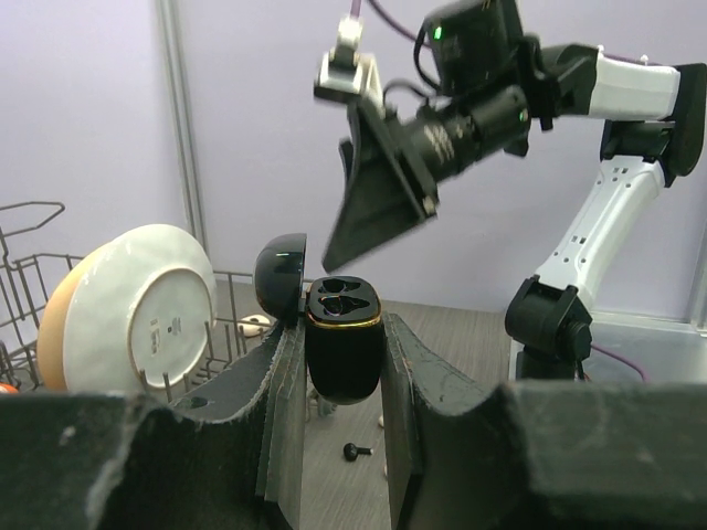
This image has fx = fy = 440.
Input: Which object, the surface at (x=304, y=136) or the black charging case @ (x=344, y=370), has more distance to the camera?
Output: Of the two, the surface at (x=304, y=136) and the black charging case @ (x=344, y=370), the farther is the surface at (x=304, y=136).
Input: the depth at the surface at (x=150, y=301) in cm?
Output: The estimated depth of the surface at (x=150, y=301) from the camera is 42.4cm.
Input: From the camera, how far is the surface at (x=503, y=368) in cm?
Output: The camera sees the surface at (x=503, y=368) at a depth of 62.4cm.
